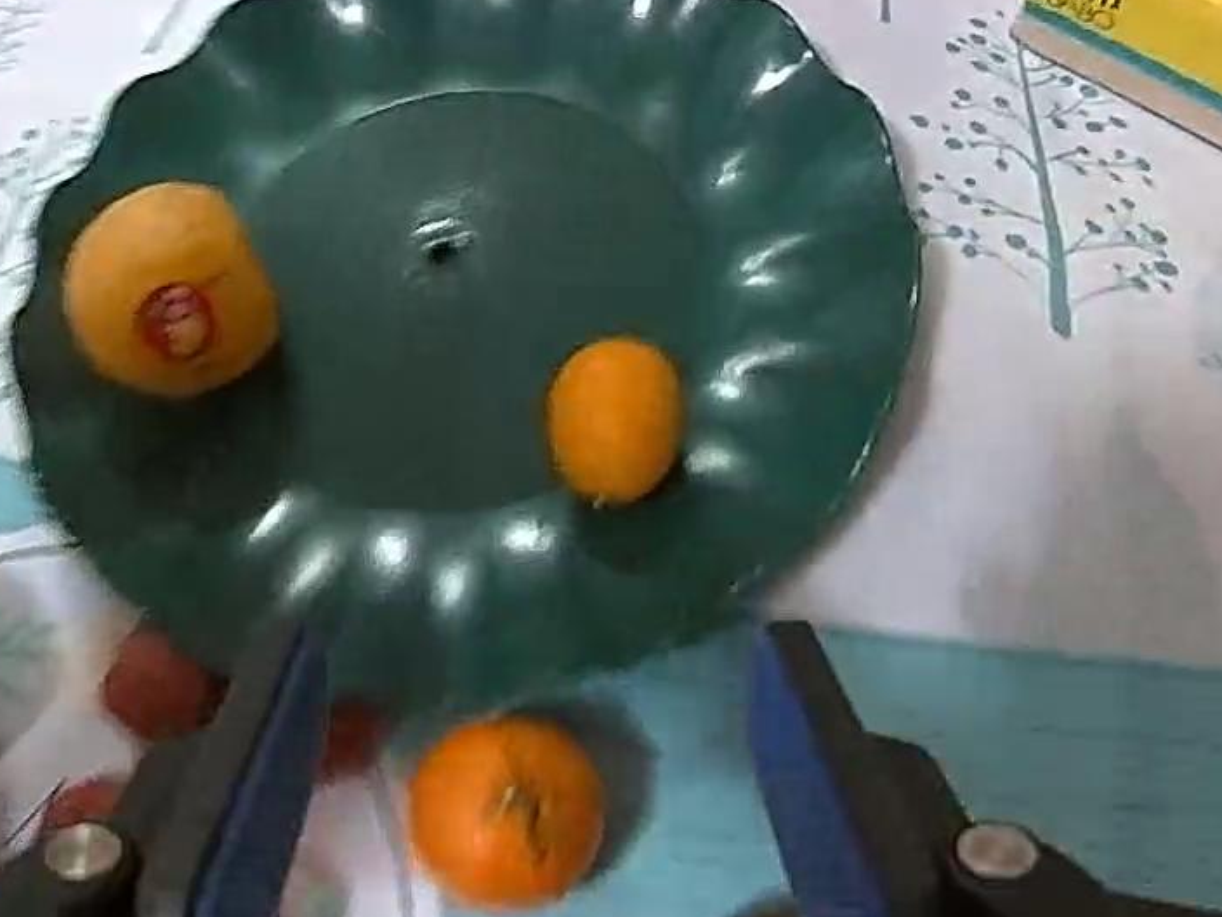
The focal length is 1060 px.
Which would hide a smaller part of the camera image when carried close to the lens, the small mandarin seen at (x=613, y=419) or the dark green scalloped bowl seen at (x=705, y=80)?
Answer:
the small mandarin
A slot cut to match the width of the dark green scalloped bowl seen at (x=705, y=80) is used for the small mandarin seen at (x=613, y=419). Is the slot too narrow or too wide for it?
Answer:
too wide
